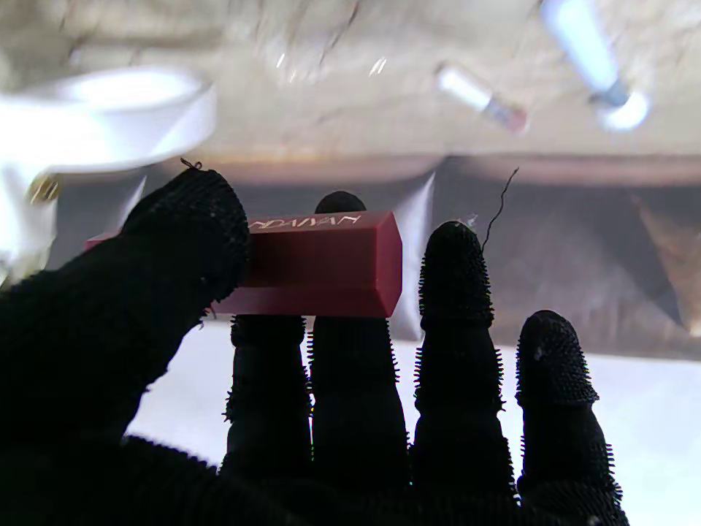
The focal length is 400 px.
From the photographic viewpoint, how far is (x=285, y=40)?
0.625 feet

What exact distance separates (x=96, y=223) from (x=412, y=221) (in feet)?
1.44

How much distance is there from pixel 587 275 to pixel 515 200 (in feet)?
0.37

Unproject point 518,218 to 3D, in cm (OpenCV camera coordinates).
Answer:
(19.0, -5.0, 44.2)

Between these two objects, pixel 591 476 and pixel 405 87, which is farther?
pixel 405 87

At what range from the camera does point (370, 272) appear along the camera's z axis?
10.3 centimetres

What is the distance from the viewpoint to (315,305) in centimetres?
10.9

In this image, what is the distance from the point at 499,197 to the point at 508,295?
112 mm

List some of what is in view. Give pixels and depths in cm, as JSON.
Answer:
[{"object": "lipstick", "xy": [323, 263], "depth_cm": 10.5}]

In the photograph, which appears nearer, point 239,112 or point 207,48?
point 207,48

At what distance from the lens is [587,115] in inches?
11.37

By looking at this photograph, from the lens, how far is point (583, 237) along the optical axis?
422 millimetres

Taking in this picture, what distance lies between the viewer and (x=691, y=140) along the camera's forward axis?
0.34 metres

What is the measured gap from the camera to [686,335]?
389mm

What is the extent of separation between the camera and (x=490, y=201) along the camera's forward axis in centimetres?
45.2

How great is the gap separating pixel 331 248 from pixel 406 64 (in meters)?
0.15

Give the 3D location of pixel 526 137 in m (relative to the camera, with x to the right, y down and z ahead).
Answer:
(0.166, -0.117, 0.368)
